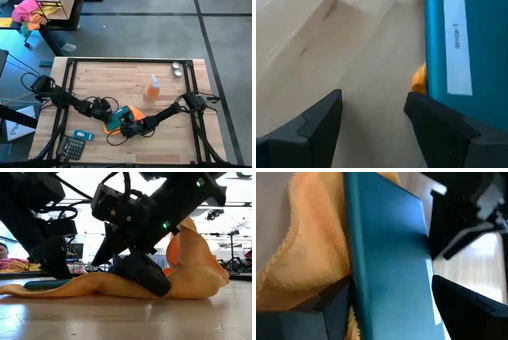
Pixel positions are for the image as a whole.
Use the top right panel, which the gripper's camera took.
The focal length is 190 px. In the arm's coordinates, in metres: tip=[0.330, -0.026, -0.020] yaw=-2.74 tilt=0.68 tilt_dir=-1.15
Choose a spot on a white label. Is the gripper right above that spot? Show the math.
White label: at (457, 41)
Where the gripper would land: (375, 99)
Error right in the picture ≈ 0.042 m
Error up in the picture ≈ 0.025 m
Picture right, in the arm's axes = (cos(yaw), sin(yaw)) = (cos(-2.74), sin(-2.74)) = (-0.920, -0.391)
Picture up, in the arm's axes = (-sin(yaw), cos(yaw)) = (0.391, -0.920)
Move = error right × picture right + error up × picture up = 0.042 × (-0.920, -0.391) + 0.025 × (0.391, -0.920) = (-0.029, -0.039) m
New position = tip + move = (0.330, -0.026) + (-0.029, -0.039) = (0.301, -0.065) m
Length of the move = √((-0.029)² + (-0.039)²) = 0.049 m
Lined up (within 0.02 m)? 0.049 ≥ 0.02, so no
